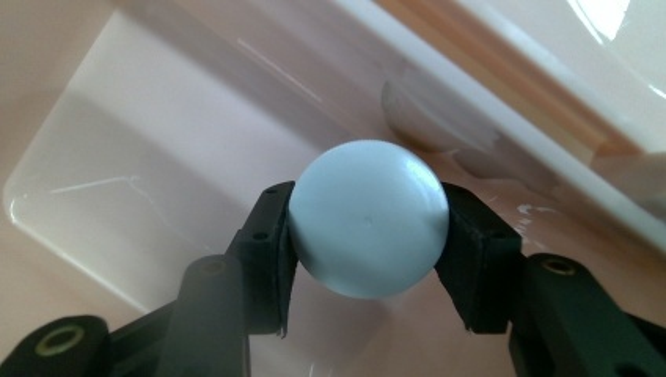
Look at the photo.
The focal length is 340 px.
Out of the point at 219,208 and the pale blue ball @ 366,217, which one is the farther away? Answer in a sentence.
That would be the point at 219,208.
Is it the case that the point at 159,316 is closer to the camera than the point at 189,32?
yes
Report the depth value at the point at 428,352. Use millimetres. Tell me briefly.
Maybe 186 millimetres.
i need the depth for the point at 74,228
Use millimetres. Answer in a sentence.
That's 178 millimetres.
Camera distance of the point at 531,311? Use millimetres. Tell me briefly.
Maybe 65 millimetres.
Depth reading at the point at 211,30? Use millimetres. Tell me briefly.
Roughly 164 millimetres.
